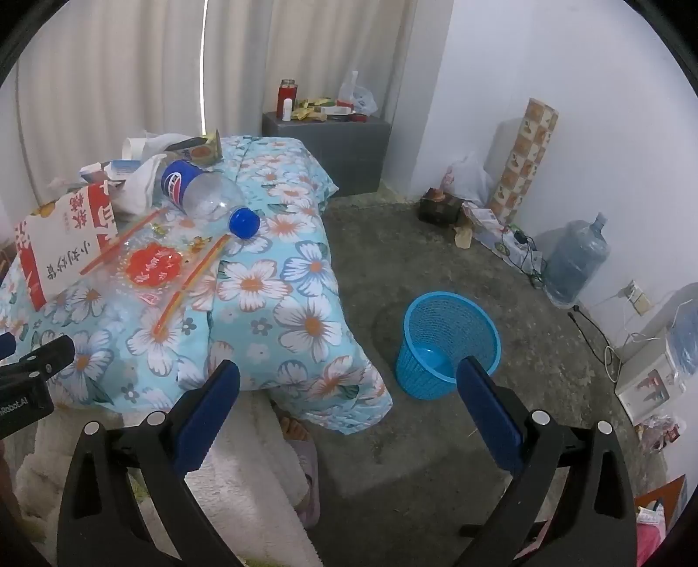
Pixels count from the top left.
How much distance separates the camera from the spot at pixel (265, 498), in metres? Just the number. 0.181
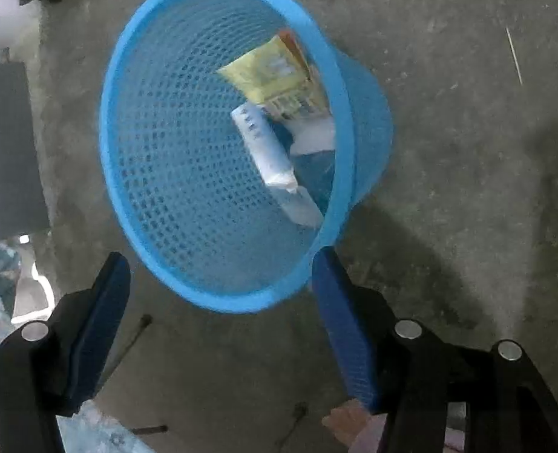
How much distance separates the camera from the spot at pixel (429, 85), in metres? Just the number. 0.345
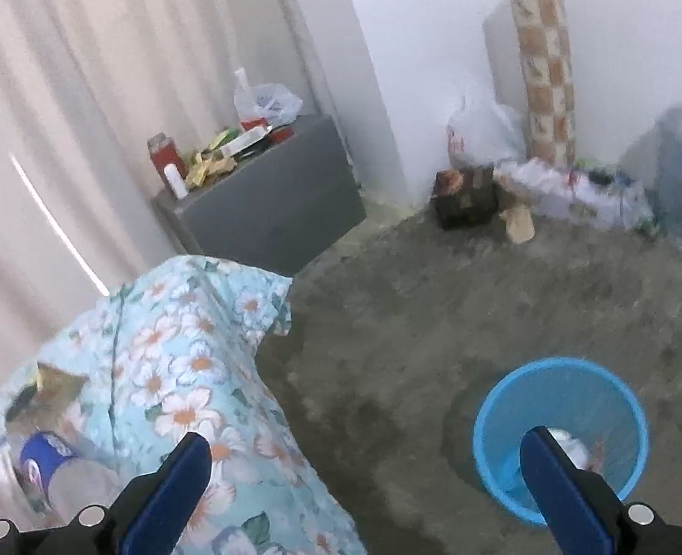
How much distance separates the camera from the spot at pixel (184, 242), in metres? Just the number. 1.086
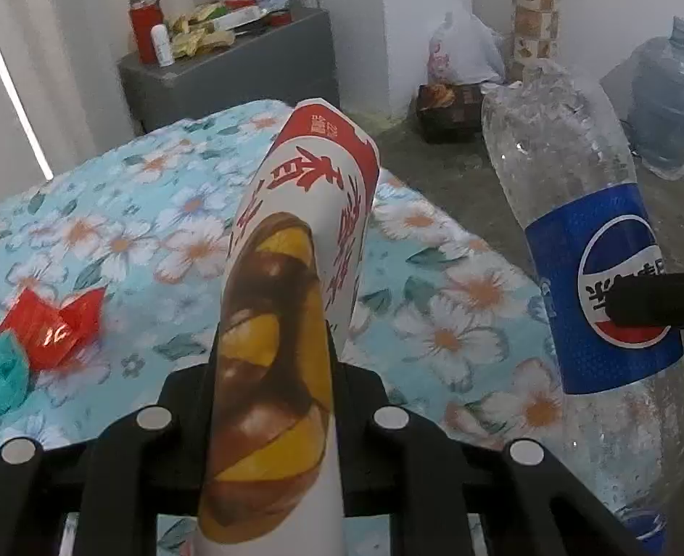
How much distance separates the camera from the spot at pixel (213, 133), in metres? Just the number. 0.492
